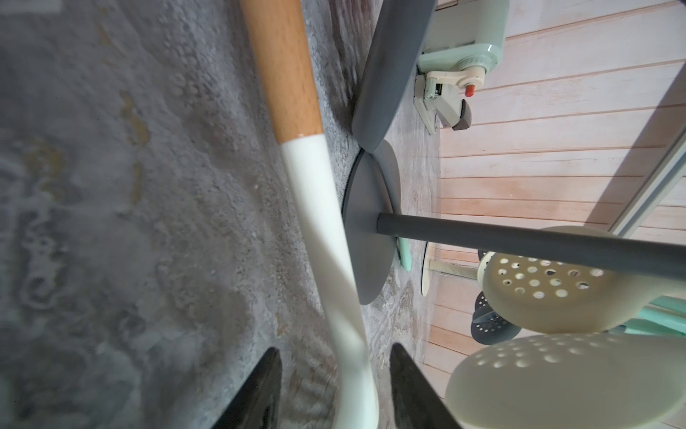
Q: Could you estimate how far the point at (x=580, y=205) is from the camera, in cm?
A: 55.4
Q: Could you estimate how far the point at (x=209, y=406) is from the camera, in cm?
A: 8.8
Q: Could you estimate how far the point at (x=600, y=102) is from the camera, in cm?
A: 40.5
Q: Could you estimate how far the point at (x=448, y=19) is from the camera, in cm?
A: 25.8
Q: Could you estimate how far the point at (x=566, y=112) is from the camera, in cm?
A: 43.2
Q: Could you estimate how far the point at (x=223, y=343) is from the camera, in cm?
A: 9.1
